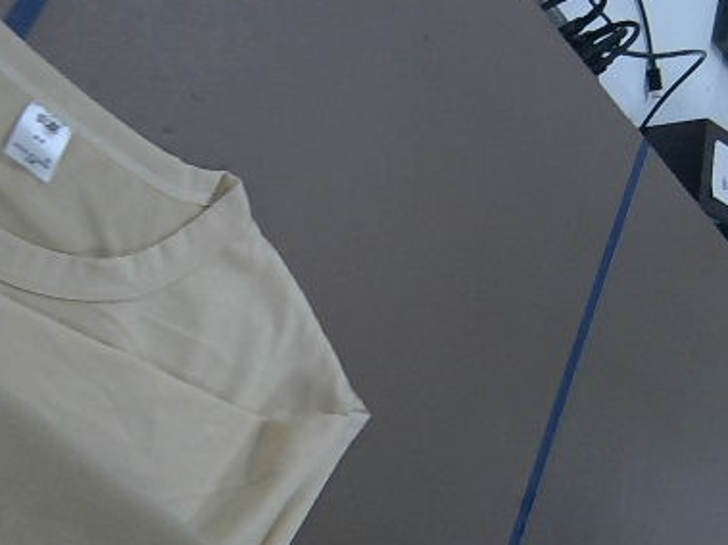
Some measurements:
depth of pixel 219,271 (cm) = 39.5
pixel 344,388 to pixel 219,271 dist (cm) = 9.5
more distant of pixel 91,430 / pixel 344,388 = pixel 344,388
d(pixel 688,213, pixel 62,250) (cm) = 50.3
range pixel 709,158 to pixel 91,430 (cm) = 61.9
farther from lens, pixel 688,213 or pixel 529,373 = pixel 688,213
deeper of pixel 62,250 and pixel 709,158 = pixel 709,158
